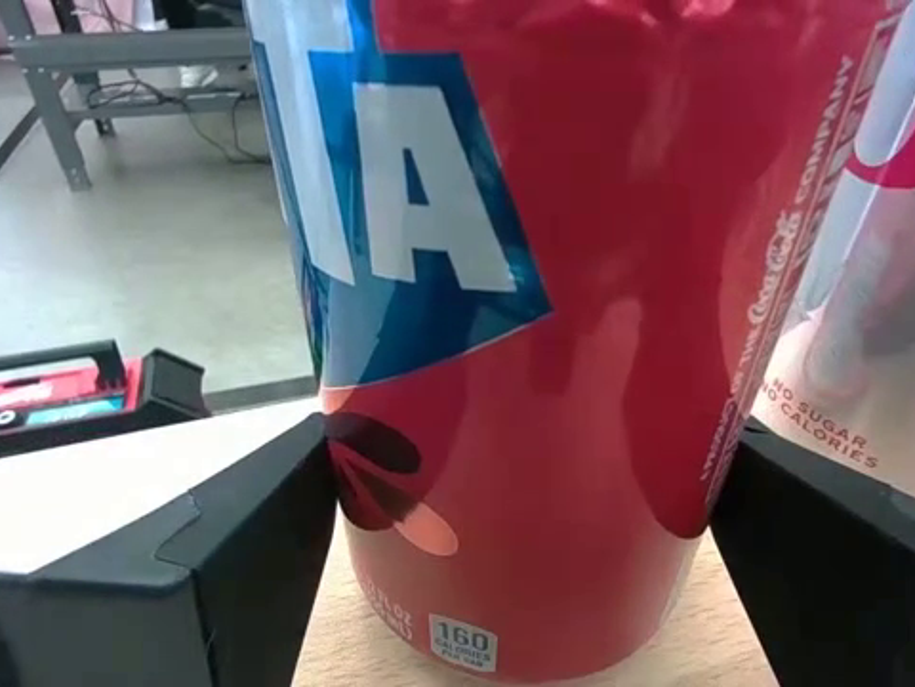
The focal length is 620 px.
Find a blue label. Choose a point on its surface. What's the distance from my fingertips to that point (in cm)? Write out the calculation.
Where the fingertips would meet: at (535, 448), depth ≈ 10.9 cm
Blue label: at (429, 287), depth ≈ 5.9 cm
Ahead = object depth - fingertip depth = 5.9 - 10.9 = -5.0 cm
Right of the fingertips ≈ -1.5 cm
Down from the fingertips ≈ -2.4 cm
Straight-line distance = sqrt(ahead^2 + right^2 + down^2) = sqrt((-5.0)^2 + (-1.5)^2 + (-2.4)^2) = 5.7 cm
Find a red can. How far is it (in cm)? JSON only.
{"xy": [561, 159], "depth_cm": 4.9}
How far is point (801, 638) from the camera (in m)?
0.083
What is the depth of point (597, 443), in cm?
6.7
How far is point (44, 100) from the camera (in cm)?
234.4
